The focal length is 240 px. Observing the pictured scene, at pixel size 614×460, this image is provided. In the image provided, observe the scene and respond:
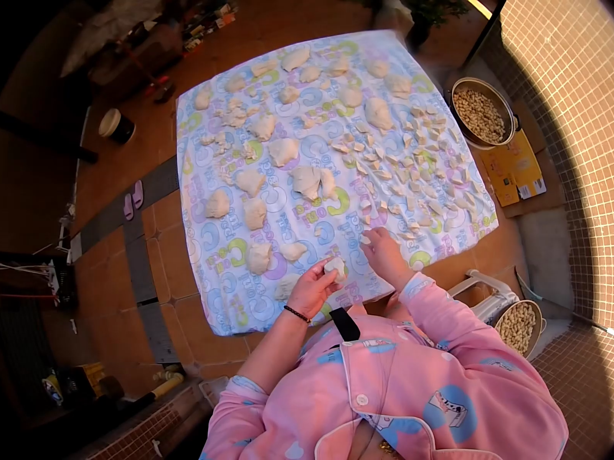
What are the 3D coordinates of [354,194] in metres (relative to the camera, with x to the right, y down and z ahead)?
(0.120, -0.092, 0.595)

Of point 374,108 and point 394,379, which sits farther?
point 374,108

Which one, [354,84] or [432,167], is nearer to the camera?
[432,167]

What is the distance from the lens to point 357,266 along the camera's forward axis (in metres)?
0.579

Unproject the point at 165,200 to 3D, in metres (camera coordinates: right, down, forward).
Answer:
(-1.075, -0.221, 1.553)

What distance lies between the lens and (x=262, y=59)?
0.696m

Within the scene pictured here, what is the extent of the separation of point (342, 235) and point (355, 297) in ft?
0.526

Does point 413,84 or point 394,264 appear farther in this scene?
point 413,84

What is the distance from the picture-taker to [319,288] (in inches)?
16.79

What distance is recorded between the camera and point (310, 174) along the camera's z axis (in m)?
0.605

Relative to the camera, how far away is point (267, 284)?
0.616 meters

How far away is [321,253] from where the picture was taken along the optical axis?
23.50 inches

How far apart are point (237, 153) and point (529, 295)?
1733 millimetres

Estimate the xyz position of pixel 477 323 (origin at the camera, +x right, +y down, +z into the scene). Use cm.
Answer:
(27.6, 15.4, 29.1)

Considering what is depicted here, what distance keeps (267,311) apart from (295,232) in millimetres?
227

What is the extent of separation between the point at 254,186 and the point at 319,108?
0.298 metres

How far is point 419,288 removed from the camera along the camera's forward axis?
15.29 inches

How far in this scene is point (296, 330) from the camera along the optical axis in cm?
39.3

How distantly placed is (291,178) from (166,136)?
182.7 cm

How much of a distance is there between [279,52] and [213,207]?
60.6 centimetres

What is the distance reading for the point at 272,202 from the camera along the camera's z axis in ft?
2.077

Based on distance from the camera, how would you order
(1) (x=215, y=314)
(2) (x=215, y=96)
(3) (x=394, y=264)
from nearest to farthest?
(3) (x=394, y=264)
(1) (x=215, y=314)
(2) (x=215, y=96)

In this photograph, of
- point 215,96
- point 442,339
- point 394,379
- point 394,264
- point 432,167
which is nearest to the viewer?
point 394,379
